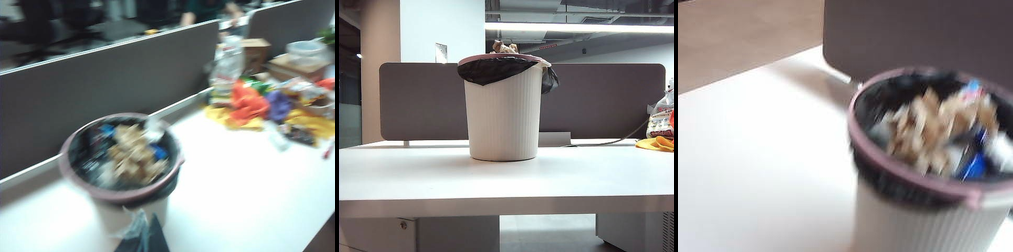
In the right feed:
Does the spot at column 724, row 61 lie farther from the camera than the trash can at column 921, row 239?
yep
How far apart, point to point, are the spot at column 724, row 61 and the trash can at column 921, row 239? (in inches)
approximately 93.0 inches
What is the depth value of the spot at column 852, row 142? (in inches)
approximately 19.3 inches
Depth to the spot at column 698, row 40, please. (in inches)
approximately 112.4 inches
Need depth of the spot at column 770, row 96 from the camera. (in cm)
approximately 102.2 centimetres
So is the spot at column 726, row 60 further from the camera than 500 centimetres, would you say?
nope
